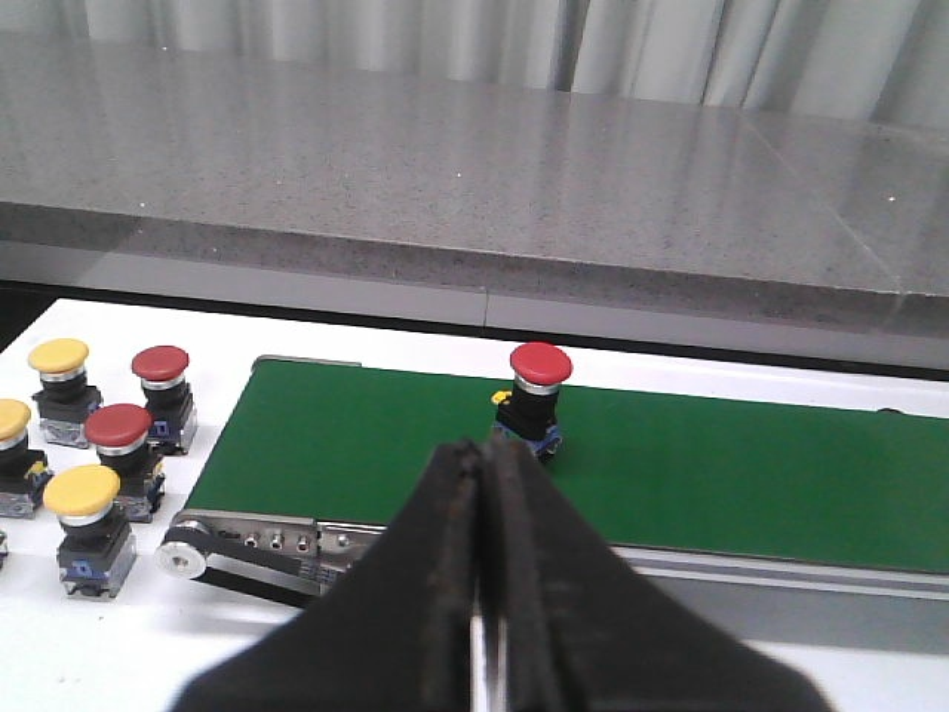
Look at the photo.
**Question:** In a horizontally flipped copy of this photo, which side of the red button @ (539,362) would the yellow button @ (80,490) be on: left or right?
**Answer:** right

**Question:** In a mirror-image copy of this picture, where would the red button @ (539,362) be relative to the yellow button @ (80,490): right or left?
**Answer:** left

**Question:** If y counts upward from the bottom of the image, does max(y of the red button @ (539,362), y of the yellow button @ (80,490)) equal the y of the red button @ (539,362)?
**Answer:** yes

